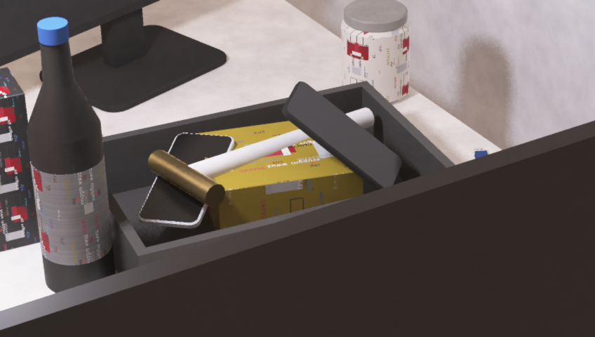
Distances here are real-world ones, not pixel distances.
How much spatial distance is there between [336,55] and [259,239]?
109.6 cm

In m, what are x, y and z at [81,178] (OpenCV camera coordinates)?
(-0.221, 0.010, 1.558)

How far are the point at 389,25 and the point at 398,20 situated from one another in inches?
0.58

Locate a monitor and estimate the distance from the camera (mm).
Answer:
[121,53], 2079 mm

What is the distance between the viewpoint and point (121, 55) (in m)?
2.079

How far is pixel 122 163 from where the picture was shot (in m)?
1.789

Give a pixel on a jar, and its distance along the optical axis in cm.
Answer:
[377,46], 194.2 cm

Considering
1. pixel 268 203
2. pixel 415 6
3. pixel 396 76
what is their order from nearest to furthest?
1. pixel 268 203
2. pixel 396 76
3. pixel 415 6

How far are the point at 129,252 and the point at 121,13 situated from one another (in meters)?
0.543

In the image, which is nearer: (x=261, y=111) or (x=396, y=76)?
(x=261, y=111)

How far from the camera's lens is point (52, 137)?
153.2 cm

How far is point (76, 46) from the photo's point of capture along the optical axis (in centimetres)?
216.8

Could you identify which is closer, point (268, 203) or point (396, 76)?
point (268, 203)

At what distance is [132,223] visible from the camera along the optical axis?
68.71 inches

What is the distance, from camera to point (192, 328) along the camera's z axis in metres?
1.048

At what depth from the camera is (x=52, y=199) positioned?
1568 mm

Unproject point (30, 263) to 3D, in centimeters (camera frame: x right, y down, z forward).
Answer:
(-29.5, 10.5, 168.3)

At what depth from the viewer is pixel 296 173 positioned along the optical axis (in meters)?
1.696

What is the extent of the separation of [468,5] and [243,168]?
0.644 m
